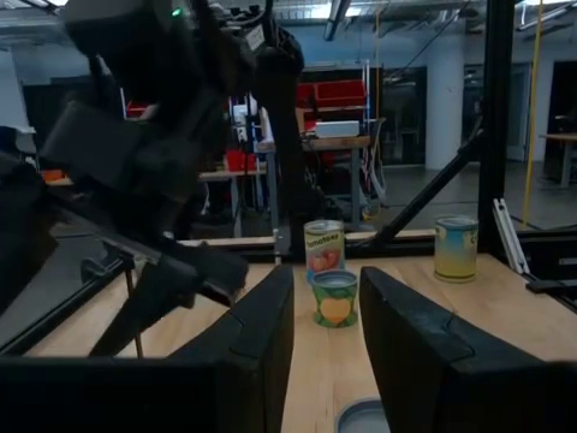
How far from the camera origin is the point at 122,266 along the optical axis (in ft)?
2.563

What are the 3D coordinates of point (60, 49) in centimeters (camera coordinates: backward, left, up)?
(-482.6, 279.3, 204.4)

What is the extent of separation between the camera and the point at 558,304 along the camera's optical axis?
0.537m

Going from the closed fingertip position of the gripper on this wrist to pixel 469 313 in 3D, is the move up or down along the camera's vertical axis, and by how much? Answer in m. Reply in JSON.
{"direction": "down", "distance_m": 0.114}

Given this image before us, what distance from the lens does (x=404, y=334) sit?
73 millimetres

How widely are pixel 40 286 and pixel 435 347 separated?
363.4 cm

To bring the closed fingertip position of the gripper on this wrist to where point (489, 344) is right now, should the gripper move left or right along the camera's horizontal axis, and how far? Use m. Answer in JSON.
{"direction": "right", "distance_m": 0.020}

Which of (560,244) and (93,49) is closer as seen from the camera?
(93,49)

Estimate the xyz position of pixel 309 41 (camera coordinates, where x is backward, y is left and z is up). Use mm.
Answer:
(-5054, -275, 2270)

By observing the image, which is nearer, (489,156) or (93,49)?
(93,49)

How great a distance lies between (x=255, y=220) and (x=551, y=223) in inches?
110.40

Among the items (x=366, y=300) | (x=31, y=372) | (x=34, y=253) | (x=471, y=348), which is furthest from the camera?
(x=34, y=253)

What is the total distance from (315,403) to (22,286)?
0.272 metres

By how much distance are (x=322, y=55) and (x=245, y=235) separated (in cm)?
289.9

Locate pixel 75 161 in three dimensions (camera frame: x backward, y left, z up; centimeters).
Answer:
(-20.2, 11.0, 2.8)

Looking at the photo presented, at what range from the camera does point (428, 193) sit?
2.435ft

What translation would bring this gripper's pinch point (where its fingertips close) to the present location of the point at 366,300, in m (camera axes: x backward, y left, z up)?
(0.011, -0.007, -0.001)

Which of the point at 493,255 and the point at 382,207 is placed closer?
the point at 493,255

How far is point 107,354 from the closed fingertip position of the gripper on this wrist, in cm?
17.3

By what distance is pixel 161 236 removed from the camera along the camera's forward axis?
0.255 meters

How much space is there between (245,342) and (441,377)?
0.031m

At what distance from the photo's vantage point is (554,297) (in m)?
0.558

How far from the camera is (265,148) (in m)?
2.660

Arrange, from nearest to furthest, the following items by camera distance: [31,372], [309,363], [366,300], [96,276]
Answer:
1. [31,372]
2. [366,300]
3. [309,363]
4. [96,276]

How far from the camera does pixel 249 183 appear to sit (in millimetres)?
3500

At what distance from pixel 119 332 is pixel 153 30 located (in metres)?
0.172

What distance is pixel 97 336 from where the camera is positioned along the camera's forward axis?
53.4 centimetres
